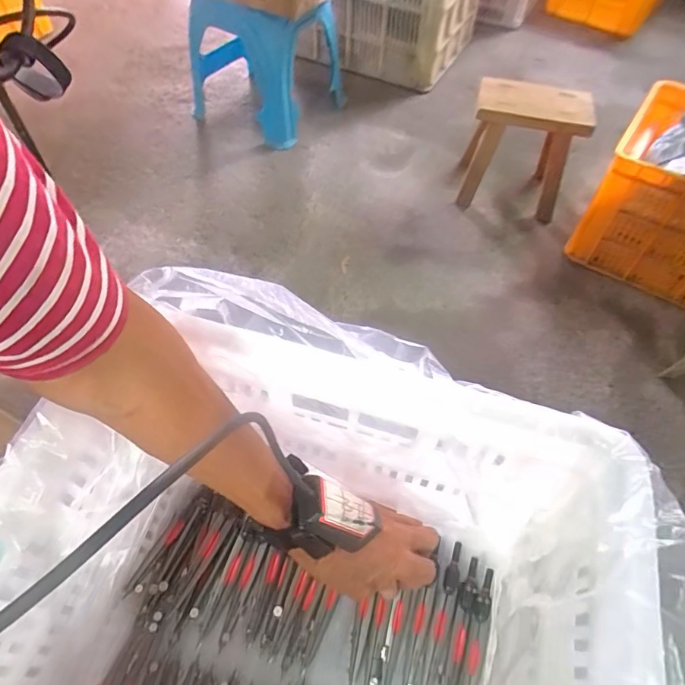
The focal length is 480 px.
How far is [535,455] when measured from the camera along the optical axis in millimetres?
307

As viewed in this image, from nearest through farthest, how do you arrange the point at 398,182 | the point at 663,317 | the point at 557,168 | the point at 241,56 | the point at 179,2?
the point at 663,317 → the point at 557,168 → the point at 398,182 → the point at 241,56 → the point at 179,2

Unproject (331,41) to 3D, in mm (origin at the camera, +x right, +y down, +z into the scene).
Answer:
(-29, -787, 1262)

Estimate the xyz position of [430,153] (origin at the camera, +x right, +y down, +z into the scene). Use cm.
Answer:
(21.9, -47.4, 120.8)

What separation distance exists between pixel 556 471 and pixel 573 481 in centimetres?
1.2

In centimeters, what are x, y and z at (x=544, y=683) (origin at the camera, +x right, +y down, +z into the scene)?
(10.9, 18.4, 26.0)

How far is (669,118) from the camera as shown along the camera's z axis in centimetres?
101.7

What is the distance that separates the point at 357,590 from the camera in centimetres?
36.7

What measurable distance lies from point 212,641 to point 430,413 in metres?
0.28

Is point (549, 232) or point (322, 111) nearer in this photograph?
point (549, 232)

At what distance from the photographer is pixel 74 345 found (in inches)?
8.38

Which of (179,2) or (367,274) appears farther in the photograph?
(179,2)

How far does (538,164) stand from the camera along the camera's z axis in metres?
1.05

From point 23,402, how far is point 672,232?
3.409ft

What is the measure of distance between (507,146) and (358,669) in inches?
39.56

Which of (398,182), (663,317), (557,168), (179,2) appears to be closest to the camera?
(663,317)

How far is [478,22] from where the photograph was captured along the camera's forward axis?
156.6 cm

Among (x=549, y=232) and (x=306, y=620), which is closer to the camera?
(x=306, y=620)

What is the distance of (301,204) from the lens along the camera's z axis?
114.7 cm

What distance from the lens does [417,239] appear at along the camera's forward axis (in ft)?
3.55

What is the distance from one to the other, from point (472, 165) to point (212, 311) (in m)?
0.95

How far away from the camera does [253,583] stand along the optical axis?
1.388 feet

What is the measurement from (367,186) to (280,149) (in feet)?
0.88
